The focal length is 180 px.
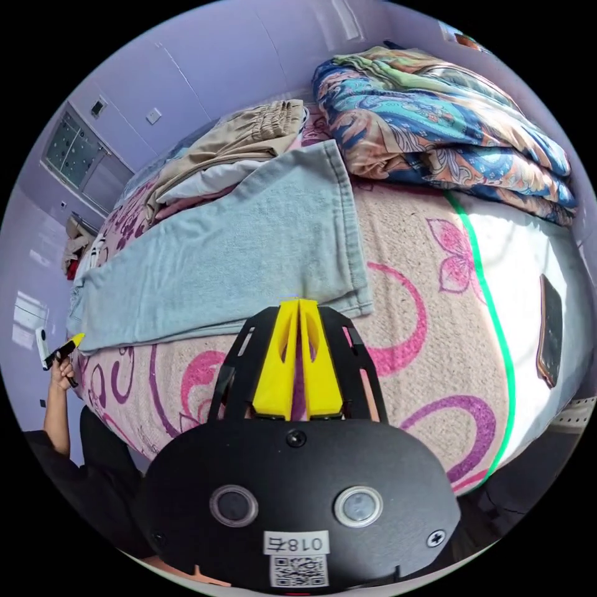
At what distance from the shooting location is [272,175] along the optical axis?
0.755 feet

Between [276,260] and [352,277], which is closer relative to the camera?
[352,277]

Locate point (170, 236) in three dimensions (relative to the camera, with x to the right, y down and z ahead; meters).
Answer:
(-0.257, -0.136, 0.286)

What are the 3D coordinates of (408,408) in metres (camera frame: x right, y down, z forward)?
(0.104, 0.098, 0.129)

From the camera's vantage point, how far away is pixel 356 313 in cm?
17.3

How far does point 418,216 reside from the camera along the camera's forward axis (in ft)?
0.61

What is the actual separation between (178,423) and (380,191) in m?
0.43

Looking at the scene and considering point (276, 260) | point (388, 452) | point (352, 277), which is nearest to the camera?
point (388, 452)

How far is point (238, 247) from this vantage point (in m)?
0.23

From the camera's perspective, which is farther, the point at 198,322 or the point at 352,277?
the point at 198,322

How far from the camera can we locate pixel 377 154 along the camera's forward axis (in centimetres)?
16.4

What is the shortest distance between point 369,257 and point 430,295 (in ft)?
0.27

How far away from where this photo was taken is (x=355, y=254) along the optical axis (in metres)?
0.18

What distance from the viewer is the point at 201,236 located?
0.26 metres

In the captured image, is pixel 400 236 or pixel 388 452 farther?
pixel 400 236

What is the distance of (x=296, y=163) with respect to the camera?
21.6 centimetres

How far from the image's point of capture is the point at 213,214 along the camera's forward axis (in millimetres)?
265

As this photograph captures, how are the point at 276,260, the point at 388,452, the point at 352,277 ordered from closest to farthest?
1. the point at 388,452
2. the point at 352,277
3. the point at 276,260

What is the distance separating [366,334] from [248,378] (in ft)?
0.44

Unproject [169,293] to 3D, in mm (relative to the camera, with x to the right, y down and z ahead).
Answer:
(-211, -18, 244)

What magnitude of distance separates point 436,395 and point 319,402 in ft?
0.49

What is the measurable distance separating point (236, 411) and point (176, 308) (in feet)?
0.78

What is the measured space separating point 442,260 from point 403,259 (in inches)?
2.14
